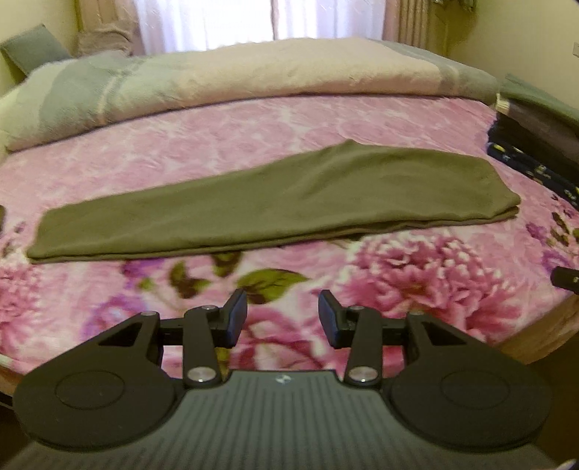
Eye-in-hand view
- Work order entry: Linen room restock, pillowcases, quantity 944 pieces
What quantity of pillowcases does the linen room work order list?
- The work order lists 944 pieces.
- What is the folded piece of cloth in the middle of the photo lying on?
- A floral bedspread
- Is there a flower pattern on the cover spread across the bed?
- Yes, there is.
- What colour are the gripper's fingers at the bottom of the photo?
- The gripper's fingers are black.
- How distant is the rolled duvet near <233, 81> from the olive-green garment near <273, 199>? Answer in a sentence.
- The segment joining the olive-green garment near <273, 199> and the rolled duvet near <233, 81> has a length of 0.508 m.
